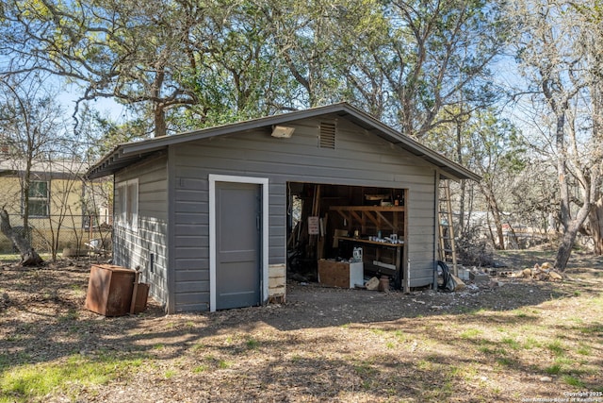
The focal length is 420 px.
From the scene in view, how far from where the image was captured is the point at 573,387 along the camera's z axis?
150 inches

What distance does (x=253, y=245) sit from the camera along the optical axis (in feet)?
21.9

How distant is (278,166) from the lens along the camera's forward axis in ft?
22.4

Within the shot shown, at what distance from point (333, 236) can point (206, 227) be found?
547 cm

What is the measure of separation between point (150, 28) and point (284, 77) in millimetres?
4544

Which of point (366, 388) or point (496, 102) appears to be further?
point (496, 102)

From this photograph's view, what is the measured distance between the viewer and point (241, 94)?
43.9 ft

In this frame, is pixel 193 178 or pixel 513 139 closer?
pixel 193 178

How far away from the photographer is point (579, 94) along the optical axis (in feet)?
35.8

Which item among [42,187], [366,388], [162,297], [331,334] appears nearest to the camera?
[366,388]

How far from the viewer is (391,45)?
14.6 m

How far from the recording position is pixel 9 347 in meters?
4.66

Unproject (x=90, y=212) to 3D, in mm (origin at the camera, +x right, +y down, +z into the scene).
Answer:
(-6919, 371, 13727)

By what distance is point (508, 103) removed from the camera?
44.0 ft

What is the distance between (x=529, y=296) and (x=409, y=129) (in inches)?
332

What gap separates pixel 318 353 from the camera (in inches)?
183

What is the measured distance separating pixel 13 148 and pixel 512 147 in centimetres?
1796

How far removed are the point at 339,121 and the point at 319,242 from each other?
4364 mm

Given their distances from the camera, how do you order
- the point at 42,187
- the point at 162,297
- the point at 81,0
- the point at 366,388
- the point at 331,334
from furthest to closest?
the point at 42,187 → the point at 81,0 → the point at 162,297 → the point at 331,334 → the point at 366,388

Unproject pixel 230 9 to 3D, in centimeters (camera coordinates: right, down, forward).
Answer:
(-193, -520, 1135)

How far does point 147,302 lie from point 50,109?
753 cm

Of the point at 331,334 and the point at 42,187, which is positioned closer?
the point at 331,334

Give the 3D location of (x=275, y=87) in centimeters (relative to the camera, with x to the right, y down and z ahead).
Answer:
(-85, -375, 1376)
